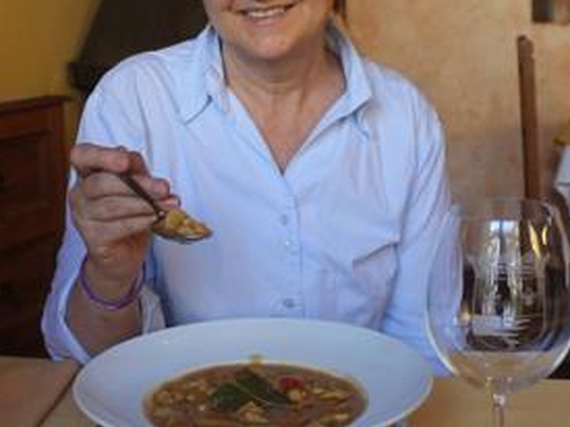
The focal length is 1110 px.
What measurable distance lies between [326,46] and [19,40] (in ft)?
7.57

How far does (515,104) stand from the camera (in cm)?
444

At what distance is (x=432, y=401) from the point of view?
1124 millimetres

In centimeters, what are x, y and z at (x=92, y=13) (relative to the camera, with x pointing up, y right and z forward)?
(76, -73, 415)

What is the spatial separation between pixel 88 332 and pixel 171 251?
21cm

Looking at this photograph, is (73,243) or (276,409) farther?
(73,243)

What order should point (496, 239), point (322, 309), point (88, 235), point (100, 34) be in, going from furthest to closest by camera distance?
point (100, 34)
point (322, 309)
point (88, 235)
point (496, 239)

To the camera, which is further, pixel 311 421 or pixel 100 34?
pixel 100 34

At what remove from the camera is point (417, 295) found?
1536 millimetres

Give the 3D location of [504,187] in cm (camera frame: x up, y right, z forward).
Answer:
(11, 89, 451)

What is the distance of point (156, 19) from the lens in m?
3.94

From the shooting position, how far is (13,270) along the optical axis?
10.6ft

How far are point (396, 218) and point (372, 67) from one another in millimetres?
240

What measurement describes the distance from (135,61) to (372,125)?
0.36 m

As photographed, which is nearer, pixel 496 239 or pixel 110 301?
pixel 496 239

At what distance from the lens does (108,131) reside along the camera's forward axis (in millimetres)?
1535

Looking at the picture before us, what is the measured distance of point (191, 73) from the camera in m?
1.56

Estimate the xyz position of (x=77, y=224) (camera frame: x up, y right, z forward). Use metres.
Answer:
(-0.01, -0.22, 1.19)

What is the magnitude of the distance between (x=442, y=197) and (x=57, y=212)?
204cm

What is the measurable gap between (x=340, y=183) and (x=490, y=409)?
0.50 metres

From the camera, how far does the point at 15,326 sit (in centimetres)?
325

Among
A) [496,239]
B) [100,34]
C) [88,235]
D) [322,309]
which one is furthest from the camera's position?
[100,34]

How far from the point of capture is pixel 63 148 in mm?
3420
